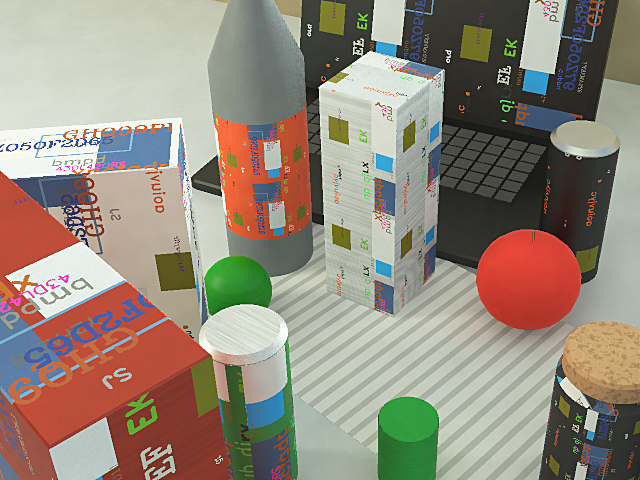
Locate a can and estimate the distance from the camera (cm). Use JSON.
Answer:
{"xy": [579, 189], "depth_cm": 71.6}

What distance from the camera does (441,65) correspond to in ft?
3.21

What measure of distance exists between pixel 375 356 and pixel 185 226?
203 mm

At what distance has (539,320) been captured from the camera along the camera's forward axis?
70.2 cm

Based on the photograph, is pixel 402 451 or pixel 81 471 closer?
pixel 81 471

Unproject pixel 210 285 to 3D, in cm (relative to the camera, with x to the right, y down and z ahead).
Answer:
(-8.6, 3.6, 72.3)

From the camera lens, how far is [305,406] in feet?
2.22

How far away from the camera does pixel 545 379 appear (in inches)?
27.20

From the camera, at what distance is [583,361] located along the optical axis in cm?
52.0

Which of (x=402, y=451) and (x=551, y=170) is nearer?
(x=402, y=451)

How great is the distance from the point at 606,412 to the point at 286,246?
344 millimetres

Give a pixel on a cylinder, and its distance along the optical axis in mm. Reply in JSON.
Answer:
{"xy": [407, 440], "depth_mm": 576}

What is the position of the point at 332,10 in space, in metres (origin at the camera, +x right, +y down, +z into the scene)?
(0.014, -0.252, 1.015)

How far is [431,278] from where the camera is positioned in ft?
2.60

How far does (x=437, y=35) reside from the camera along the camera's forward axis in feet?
3.17

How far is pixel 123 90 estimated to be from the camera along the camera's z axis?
1.10 meters

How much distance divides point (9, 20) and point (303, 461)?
0.90 metres

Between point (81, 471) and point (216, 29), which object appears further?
point (216, 29)

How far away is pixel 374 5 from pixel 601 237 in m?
0.38
